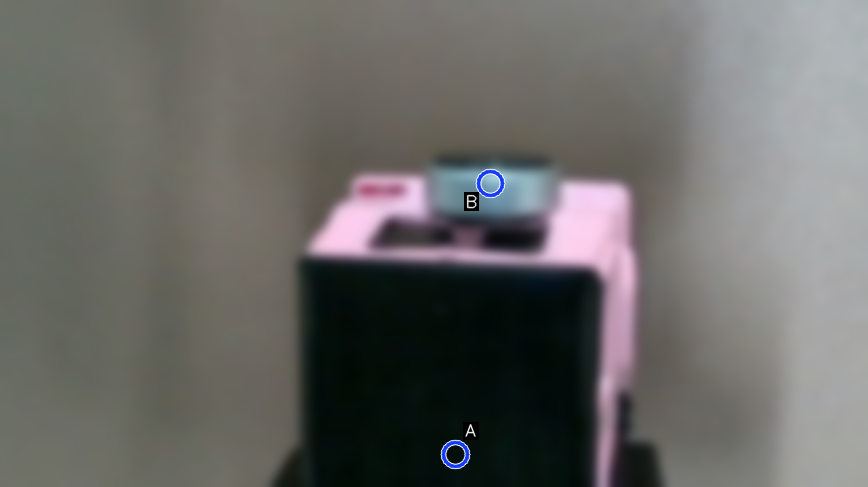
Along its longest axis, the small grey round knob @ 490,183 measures 0.019 m.
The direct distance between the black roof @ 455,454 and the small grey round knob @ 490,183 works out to 0.037 m.
